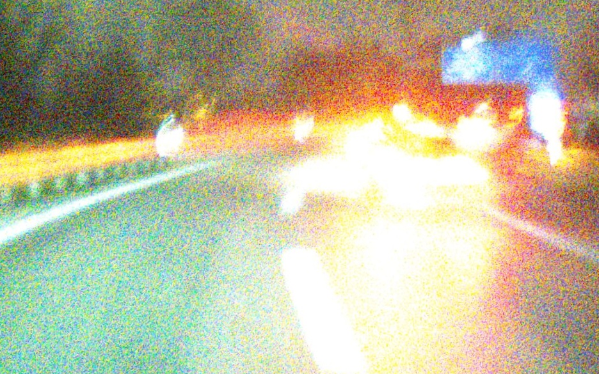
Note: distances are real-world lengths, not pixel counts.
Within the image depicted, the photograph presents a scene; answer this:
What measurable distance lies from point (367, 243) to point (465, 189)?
3465 mm

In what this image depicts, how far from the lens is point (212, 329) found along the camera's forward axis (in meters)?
7.82

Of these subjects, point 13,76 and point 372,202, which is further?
point 13,76

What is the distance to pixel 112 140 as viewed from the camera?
4290cm

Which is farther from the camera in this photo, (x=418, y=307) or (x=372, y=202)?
(x=372, y=202)

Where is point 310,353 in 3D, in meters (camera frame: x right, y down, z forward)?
(0.07, 1.08, 7.16)

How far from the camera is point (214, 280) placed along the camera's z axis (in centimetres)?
1031

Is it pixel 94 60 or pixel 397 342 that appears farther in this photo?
pixel 94 60

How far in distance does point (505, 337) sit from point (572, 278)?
352 centimetres

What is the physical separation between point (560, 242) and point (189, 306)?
25.3 ft

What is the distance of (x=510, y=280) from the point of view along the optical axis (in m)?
10.7

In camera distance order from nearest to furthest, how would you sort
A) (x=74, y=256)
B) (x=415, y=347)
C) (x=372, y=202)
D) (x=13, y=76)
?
(x=415, y=347), (x=74, y=256), (x=372, y=202), (x=13, y=76)

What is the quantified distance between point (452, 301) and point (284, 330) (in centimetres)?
206

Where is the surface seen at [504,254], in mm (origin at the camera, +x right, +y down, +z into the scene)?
(2574, 803, 13315)

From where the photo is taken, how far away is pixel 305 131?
65726 millimetres

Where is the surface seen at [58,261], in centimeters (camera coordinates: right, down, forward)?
(-265, 78, 1129)

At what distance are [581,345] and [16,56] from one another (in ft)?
100

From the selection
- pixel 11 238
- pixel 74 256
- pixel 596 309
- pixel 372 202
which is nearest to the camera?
pixel 596 309

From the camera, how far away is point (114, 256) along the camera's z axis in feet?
38.6

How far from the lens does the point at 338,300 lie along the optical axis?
9.30 m

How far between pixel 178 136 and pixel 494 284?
26.1 metres

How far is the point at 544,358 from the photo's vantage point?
23.5ft

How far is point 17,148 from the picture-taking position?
1179 inches
